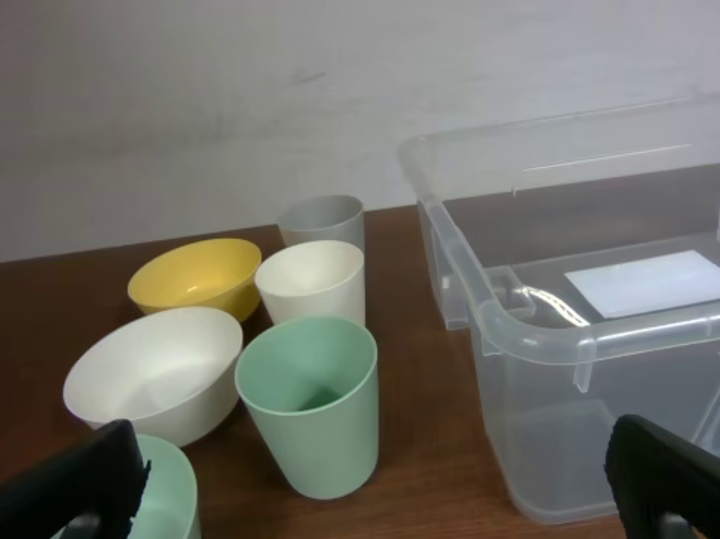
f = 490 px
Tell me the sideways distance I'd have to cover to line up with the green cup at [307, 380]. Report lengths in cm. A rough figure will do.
4 centimetres left
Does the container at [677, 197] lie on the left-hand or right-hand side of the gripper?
Right
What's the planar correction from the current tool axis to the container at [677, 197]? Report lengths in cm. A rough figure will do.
27 centimetres right / 6 centimetres down
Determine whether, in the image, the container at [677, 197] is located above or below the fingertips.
Above
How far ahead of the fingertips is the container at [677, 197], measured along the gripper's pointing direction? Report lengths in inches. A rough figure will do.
14 inches
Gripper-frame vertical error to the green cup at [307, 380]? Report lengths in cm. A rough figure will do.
12 centimetres down
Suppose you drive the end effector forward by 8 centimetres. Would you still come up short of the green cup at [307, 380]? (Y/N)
Y
